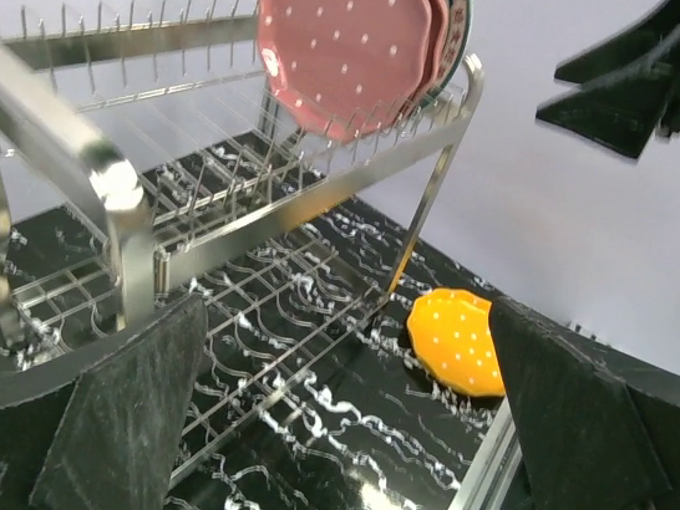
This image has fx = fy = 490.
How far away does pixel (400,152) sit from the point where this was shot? 41.3 cm
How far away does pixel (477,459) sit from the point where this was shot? 62.8 cm
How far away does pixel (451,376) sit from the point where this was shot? 69.9 cm
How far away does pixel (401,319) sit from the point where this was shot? 77.1 cm
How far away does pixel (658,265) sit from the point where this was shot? 73.3 cm
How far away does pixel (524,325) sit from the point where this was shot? 12.1 cm
